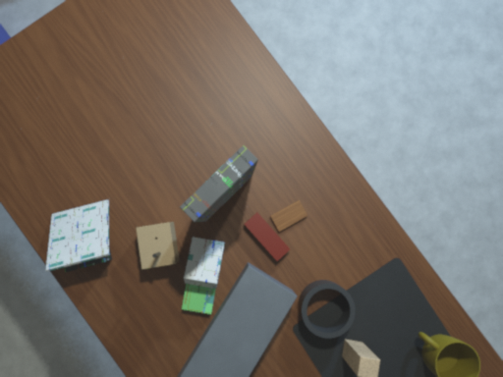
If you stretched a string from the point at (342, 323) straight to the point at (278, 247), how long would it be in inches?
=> 7in
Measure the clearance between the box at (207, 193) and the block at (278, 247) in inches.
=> 2in
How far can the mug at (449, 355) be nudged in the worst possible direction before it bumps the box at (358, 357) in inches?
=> 4in
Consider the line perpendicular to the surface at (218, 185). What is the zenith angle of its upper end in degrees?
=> 0°
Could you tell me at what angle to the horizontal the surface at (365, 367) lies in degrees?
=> 0°
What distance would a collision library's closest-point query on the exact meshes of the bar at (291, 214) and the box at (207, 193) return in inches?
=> 3in
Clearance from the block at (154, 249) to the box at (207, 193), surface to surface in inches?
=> 2in
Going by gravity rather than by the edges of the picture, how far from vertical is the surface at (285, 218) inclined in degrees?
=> 90°
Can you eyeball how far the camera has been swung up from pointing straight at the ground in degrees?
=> 4°
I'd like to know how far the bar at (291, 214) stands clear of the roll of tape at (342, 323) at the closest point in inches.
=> 4in
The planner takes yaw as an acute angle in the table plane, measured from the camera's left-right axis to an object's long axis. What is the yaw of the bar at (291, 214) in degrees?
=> 29°
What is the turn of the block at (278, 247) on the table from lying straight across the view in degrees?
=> 48°
